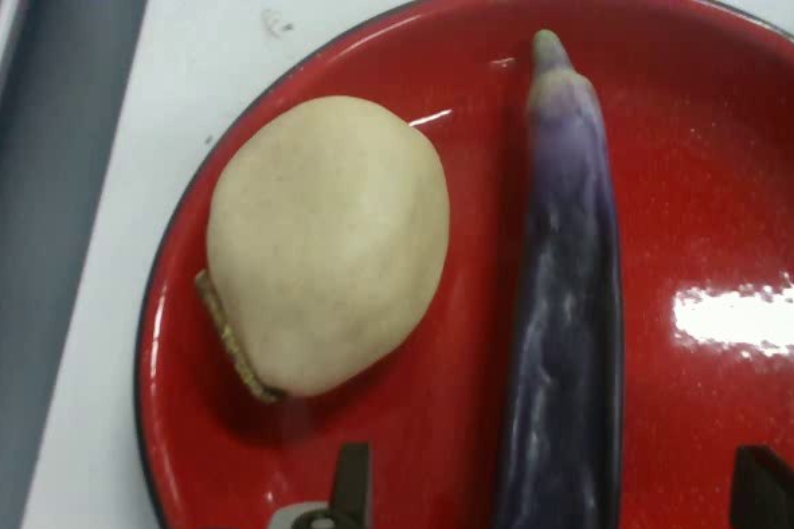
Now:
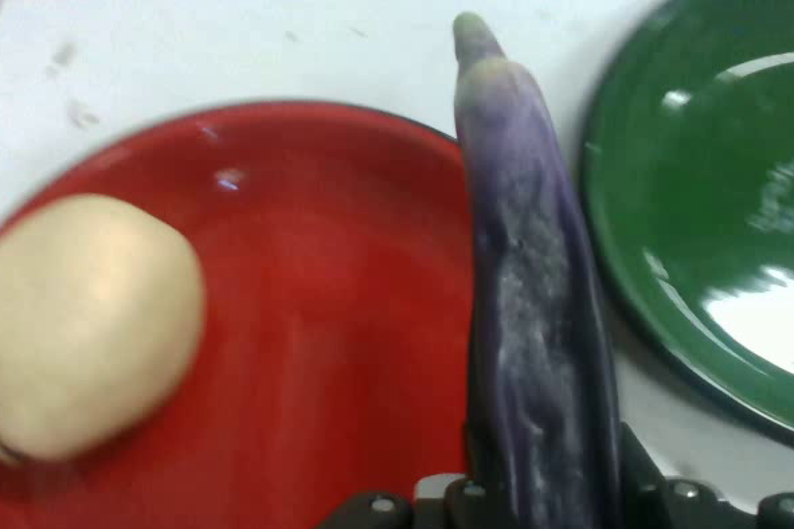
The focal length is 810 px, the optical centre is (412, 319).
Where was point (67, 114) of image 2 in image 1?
[265, 27]
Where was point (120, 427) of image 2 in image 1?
[373, 361]
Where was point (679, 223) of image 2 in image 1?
out of view
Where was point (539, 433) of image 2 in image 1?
moved
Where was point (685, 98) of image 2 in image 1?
out of view
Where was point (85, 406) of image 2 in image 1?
[349, 334]
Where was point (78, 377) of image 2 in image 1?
[345, 302]
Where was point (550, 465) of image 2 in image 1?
moved
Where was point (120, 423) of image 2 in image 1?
[376, 356]
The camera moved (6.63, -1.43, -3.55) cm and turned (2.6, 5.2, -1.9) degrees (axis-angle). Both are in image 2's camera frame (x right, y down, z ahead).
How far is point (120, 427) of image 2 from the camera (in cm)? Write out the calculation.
Match in image 1: (373, 361)
Lens distortion: small
Corrected for the turn = (373, 361) rotated by (-2.6, -5.2, 1.9) degrees = (297, 396)
Parallax in x = 297 - 120 = 177 px
Pixels from centre = 297 - 412 = -115 px
Depth = (focal length * move right - pixels from centre * move ahead) / parallax = (810 * 6.63 - (-115) * (-3.55)) / 177 = (5370.3 - 408.25) / 177 = 4962.05 / 177 = 28.0 cm
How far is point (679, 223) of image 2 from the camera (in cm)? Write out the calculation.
Match in image 1: out of view, so can't triangulate
Depth by eye ~ 31.9 cm
